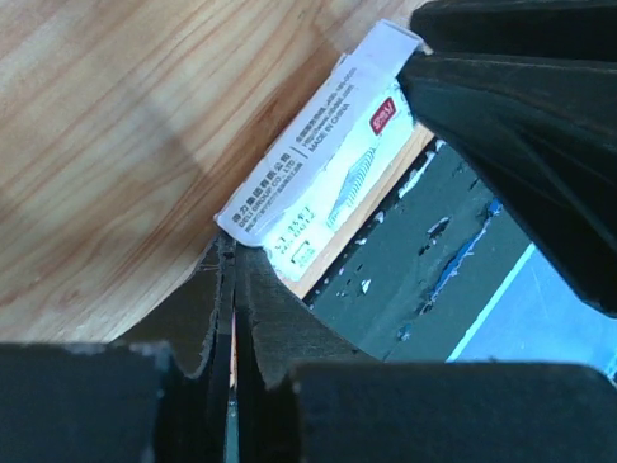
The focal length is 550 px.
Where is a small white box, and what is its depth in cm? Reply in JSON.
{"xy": [330, 154], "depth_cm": 13.0}
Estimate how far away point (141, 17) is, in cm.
11.5
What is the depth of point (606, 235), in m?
0.111
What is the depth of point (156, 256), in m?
0.141
